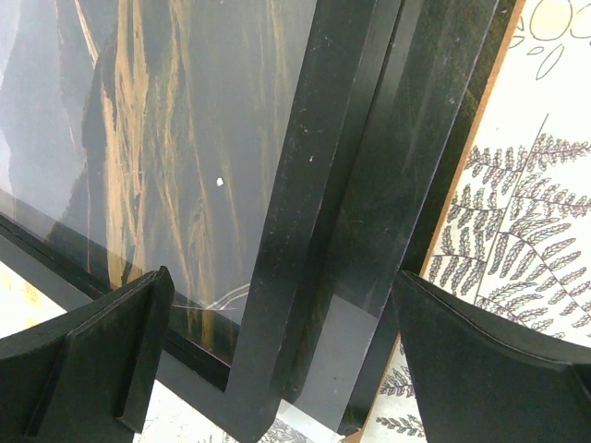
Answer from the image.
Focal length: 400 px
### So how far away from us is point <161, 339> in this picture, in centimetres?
13.6 cm

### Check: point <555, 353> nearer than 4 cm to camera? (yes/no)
no

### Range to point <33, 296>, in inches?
11.8 in

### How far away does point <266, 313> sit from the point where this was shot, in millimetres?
169 mm

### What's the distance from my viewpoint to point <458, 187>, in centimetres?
14.3 cm

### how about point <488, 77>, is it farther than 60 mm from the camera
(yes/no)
yes

